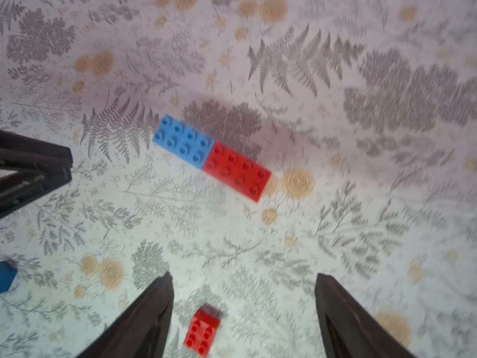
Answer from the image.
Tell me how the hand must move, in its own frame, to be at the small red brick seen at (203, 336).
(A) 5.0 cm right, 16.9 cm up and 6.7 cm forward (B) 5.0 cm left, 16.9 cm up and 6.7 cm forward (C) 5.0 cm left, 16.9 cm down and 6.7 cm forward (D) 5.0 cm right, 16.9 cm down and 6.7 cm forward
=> (C) 5.0 cm left, 16.9 cm down and 6.7 cm forward
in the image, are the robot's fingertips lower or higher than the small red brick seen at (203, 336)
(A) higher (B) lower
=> (A) higher
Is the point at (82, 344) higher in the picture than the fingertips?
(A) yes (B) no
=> (B) no
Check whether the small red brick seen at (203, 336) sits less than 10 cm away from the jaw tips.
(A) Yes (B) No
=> (B) No
